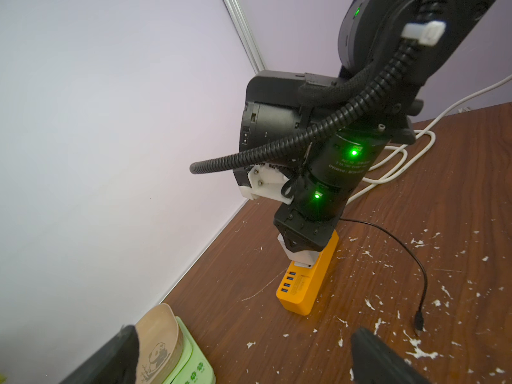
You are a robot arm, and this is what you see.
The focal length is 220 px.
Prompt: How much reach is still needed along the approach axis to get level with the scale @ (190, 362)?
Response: 143 mm

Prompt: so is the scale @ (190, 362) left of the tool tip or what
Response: yes

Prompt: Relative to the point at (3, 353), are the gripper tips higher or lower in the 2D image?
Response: higher

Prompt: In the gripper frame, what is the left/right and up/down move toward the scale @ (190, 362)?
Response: left by 84 mm; down by 276 mm

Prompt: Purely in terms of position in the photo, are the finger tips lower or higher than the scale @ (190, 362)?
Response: higher

